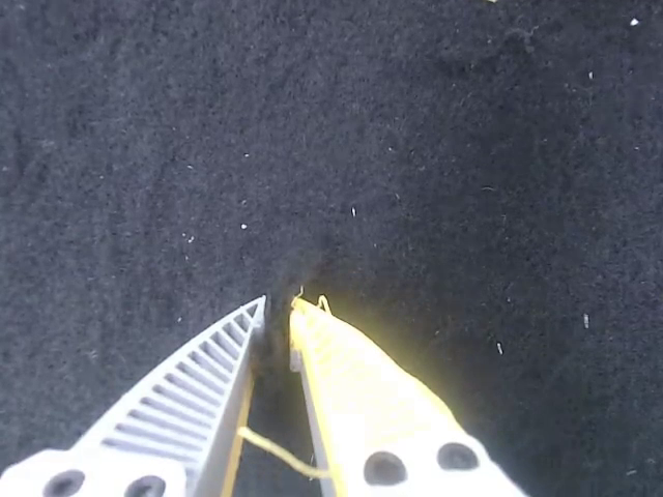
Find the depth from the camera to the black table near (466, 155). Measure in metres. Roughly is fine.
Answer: about 0.14 m
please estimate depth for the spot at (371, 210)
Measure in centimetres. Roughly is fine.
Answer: about 14 cm
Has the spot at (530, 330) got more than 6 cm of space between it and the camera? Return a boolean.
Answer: true
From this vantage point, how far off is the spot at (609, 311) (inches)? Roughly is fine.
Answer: about 6 in
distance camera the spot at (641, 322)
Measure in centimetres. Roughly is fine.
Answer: about 14 cm
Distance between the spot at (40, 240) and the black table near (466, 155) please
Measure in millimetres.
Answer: about 126 mm
